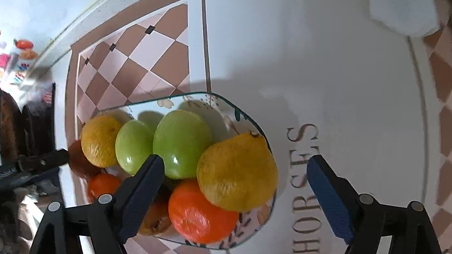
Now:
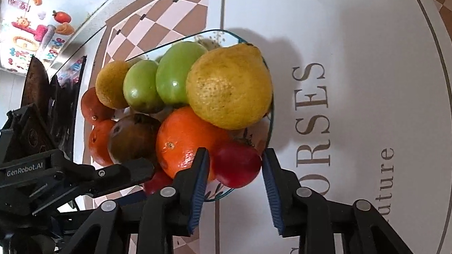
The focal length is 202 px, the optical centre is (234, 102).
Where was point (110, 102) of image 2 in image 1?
[101, 162]
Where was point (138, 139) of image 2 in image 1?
[151, 212]
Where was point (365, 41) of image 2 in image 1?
[357, 99]
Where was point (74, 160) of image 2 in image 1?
[65, 195]
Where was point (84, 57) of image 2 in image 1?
[53, 84]
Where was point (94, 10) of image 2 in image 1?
[56, 35]
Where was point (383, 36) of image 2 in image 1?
[374, 93]
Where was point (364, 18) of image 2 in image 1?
[358, 74]
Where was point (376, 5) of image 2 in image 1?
[371, 56]
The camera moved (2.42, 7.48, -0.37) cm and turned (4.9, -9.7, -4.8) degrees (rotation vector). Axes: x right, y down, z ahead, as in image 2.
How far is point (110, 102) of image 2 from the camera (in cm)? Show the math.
Same point in image 1: (101, 162)
Lens distortion: too large to triangulate
Depth ≈ 20.7 cm
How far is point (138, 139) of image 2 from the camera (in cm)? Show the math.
Same point in image 1: (151, 212)
Lens distortion: too large to triangulate
Depth ≈ 15.7 cm
